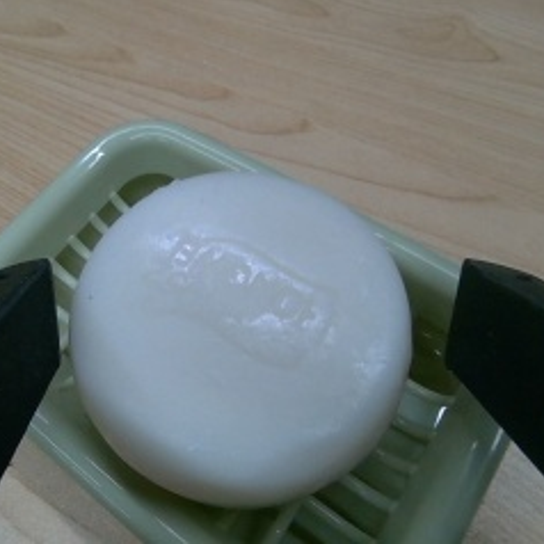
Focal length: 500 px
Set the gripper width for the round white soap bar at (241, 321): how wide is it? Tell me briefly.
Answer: About 6.1 cm, judging by the image.
